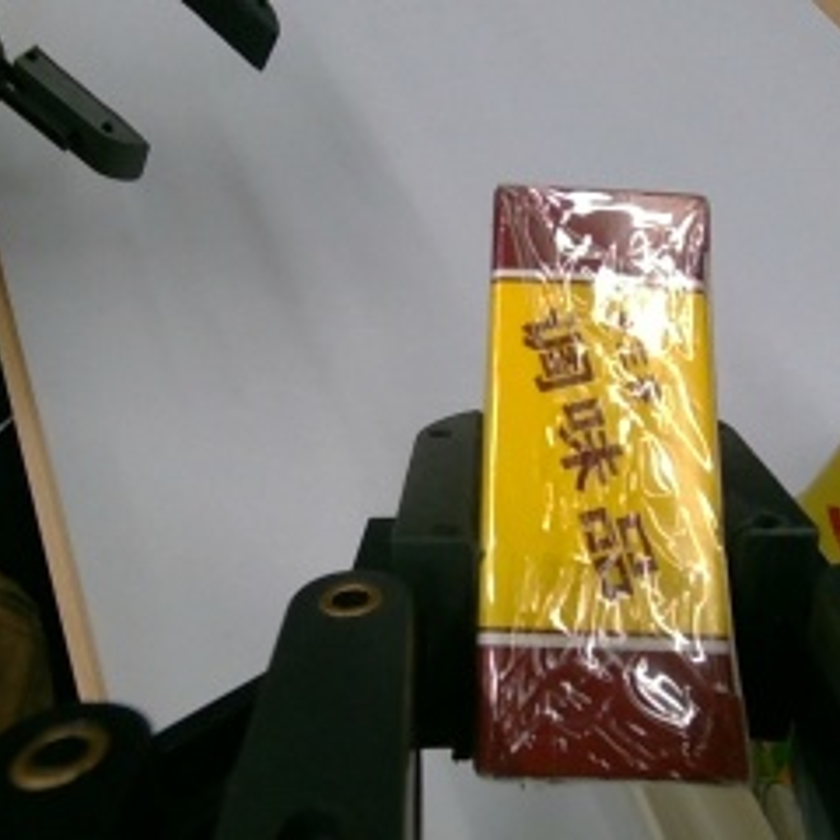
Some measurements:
Input: What would you say the width of the yellow seasoning box seen at <610, 691> is in inches?
Output: 1.0 inches
Input: Okay, and how long is the yellow seasoning box seen at <610, 691> in inches?
Output: 2.5 inches
Input: If I'm looking through this camera, how far away is the yellow seasoning box seen at <610, 691> in inches?
Output: 2.9 inches
